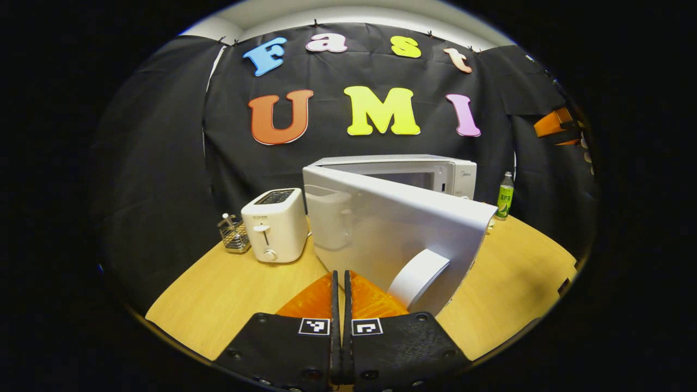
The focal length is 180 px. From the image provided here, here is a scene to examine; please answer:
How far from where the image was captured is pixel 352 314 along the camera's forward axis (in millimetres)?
78

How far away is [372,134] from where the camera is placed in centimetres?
72.6

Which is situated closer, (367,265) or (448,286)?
(448,286)

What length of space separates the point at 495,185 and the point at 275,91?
1.35m

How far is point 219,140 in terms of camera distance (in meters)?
0.61

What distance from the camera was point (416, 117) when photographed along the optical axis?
712 mm

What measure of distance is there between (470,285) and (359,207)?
0.30m

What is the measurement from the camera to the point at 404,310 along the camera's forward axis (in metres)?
0.08

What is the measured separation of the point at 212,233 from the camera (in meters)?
0.64

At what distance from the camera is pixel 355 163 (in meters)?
0.35

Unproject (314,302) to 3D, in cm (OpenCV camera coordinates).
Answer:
(-2.1, 7.7, 9.2)

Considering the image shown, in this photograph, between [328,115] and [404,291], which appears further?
[328,115]

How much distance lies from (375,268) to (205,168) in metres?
0.84

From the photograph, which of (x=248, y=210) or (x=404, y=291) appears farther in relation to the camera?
(x=248, y=210)

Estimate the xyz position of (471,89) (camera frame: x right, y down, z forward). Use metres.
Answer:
(0.752, -0.744, 0.632)

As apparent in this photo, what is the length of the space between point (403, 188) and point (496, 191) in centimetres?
109.8

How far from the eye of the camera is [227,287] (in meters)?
0.26

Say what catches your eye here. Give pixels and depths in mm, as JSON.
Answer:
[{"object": "toaster", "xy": [274, 224], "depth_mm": 337}, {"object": "handle", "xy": [416, 275], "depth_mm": 98}]
